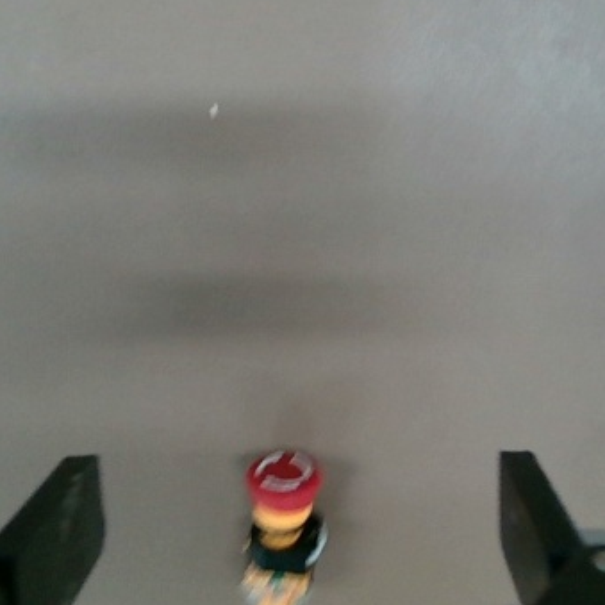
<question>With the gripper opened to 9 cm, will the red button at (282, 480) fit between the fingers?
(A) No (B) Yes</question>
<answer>B</answer>
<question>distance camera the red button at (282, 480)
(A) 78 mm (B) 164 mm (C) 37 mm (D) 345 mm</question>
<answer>D</answer>
